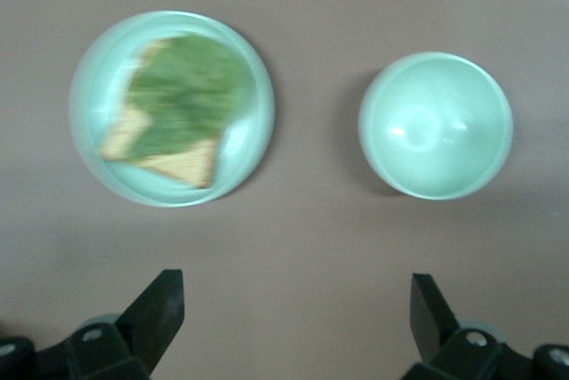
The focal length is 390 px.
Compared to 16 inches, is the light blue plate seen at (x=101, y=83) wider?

no

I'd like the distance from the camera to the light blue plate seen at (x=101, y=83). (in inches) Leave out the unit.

15.9

